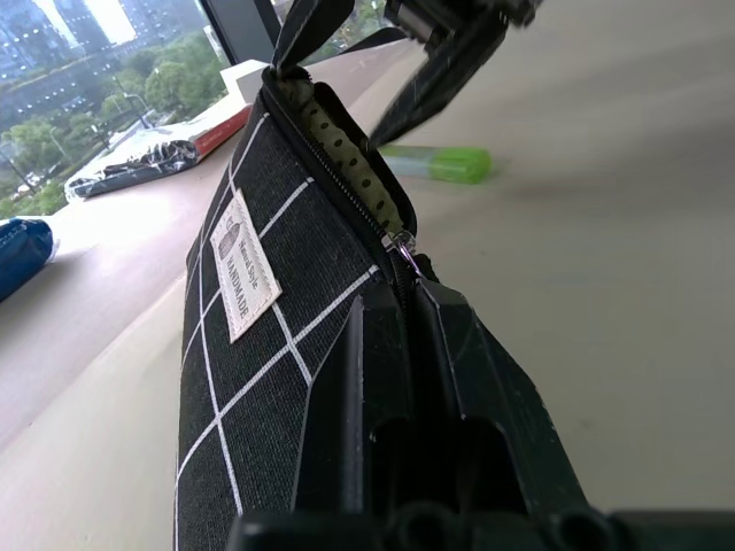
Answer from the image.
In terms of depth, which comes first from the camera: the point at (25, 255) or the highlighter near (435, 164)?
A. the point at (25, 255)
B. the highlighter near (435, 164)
B. the highlighter near (435, 164)
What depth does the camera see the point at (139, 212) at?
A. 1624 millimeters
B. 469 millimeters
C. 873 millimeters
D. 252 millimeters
B. 469 millimeters
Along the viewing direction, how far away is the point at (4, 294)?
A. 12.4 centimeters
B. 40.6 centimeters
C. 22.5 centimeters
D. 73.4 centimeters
B. 40.6 centimeters
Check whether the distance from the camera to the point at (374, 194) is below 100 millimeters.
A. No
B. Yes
A. No
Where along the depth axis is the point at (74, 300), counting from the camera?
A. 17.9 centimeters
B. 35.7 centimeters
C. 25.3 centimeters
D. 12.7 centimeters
B. 35.7 centimeters
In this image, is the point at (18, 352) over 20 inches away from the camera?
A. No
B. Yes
A. No
